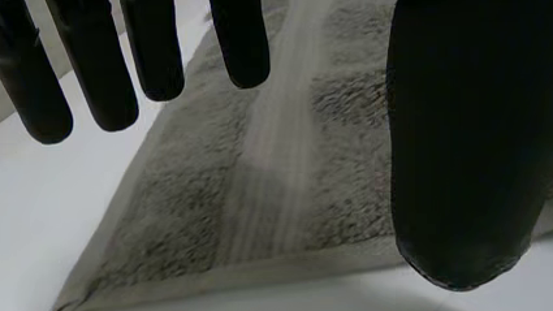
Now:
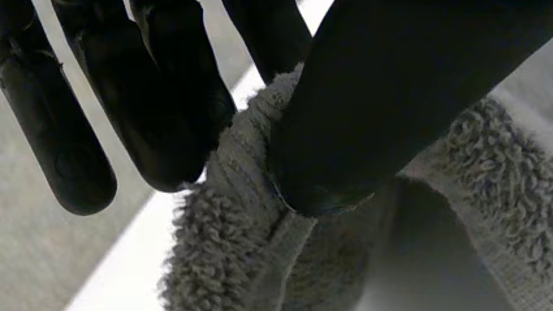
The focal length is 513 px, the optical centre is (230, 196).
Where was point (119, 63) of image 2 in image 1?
moved
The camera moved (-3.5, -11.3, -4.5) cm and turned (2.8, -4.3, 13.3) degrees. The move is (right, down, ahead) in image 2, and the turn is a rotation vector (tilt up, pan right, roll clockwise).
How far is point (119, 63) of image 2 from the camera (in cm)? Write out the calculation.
In image 1: it moved, so can't triangulate
Estimated depth ≈ 12.8 cm
